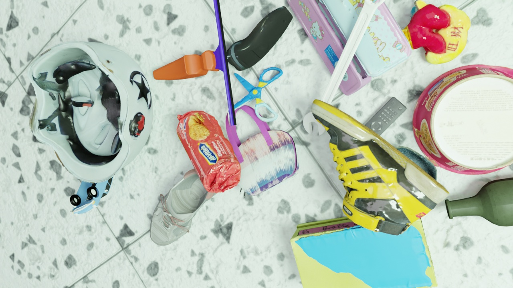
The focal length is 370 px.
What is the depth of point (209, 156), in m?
0.644
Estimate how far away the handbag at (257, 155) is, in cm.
69.3
